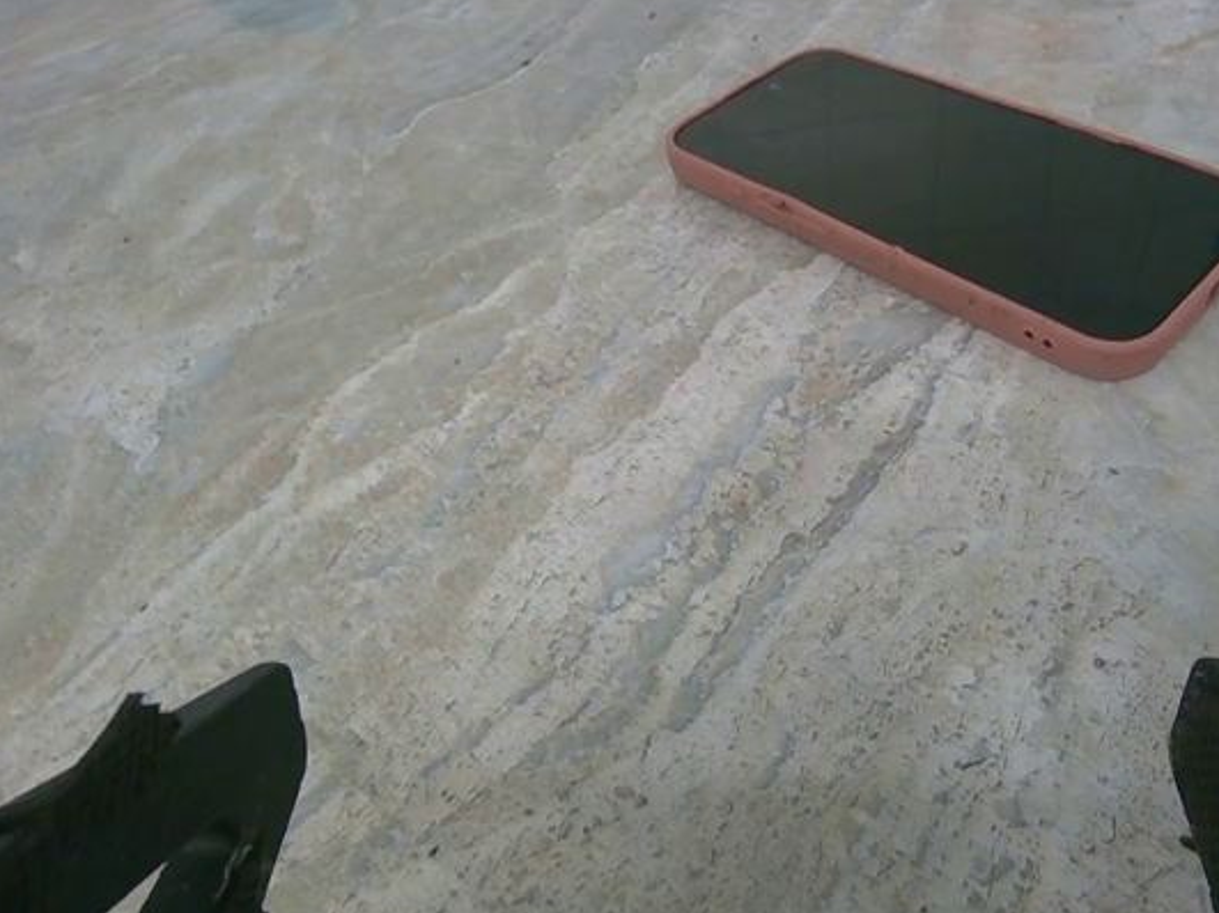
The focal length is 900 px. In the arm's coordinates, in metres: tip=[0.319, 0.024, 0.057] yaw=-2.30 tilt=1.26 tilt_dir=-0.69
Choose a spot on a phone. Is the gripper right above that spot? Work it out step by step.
Phone: at (969, 177)
Spot straight below the gripper: (782, 873)
Gap right in the picture: about 0.055 m
Gap up in the picture: about 0.158 m
Picture right, in the arm's axes = (cos(yaw), sin(yaw)) = (cos(-2.30), sin(-2.30)) = (-0.666, -0.746)
Picture up, in the arm's axes = (-sin(yaw), cos(yaw)) = (0.746, -0.666)
Move = gap right * picture right + gap up * picture up = 0.055 * (-0.666, -0.746) + 0.158 * (0.746, -0.666) = (0.081, -0.146) m
New position = tip + move = (0.319, 0.024) + (0.081, -0.146) = (0.400, -0.122) m
Length of the move = sqrt(0.081^2 + (-0.146)^2) = 0.167 m
Lined up (within 0.02 m)? 0.167 >= 0.02, so no
